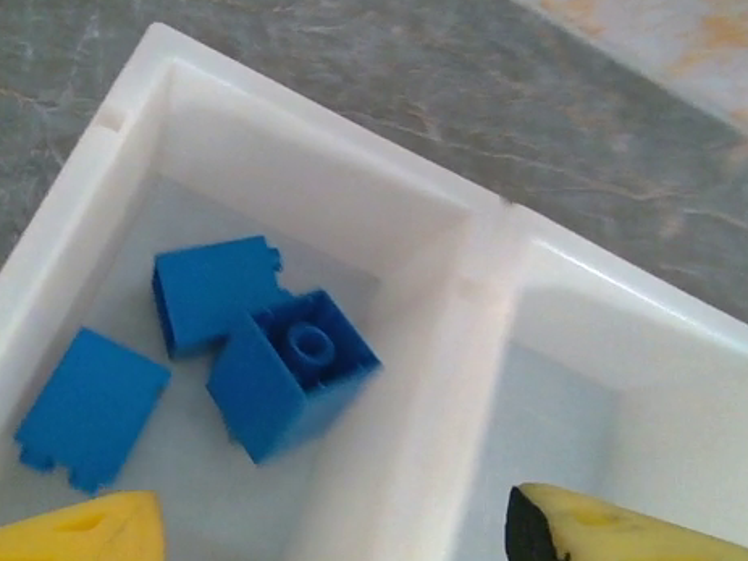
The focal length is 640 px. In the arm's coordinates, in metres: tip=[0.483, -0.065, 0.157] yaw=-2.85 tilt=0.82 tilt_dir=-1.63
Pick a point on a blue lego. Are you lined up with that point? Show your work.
Blue lego: at (84, 421)
Going straight down, the gripper lands at: (197, 498)
Offset right in the picture ≈ -0.038 m
Offset up in the picture ≈ 0.022 m
Picture right, in the arm's axes = (cos(yaw), sin(yaw)) = (cos(-2.85), sin(-2.85)) = (-0.958, -0.287)
Picture up, in the arm's axes = (-sin(yaw), cos(yaw)) = (0.287, -0.958)
Move = offset right · picture right + offset up · picture up = -0.038 · (-0.958, -0.287) + 0.022 · (0.287, -0.958) = (0.043, -0.010) m
Goal = tip + move = (0.483, -0.065) + (0.043, -0.010) = (0.526, -0.075) m
Distance to move = √(0.043² + (-0.010)²) = 0.044 m
Lined up (within 0.02 m)? 0.044 ≥ 0.02, so no
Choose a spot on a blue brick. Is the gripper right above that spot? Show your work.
Blue brick: at (204, 283)
Going straight down, the gripper lands at: (197, 498)
Offset right in the picture ≈ -0.006 m
Offset up in the picture ≈ 0.068 m
Picture right, in the arm's axes = (cos(yaw), sin(yaw)) = (cos(-2.85), sin(-2.85)) = (-0.958, -0.287)
Picture up, in the arm's axes = (-sin(yaw), cos(yaw)) = (0.287, -0.958)
Move = offset right · picture right + offset up · picture up = -0.006 · (-0.958, -0.287) + 0.068 · (0.287, -0.958) = (0.025, -0.063) m
Goal = tip + move = (0.483, -0.065) + (0.025, -0.063) = (0.508, -0.128) m
Distance to move = √(0.025² + (-0.063)²) = 0.068 m
Lined up (within 0.02 m)? 0.068 ≥ 0.02, so no
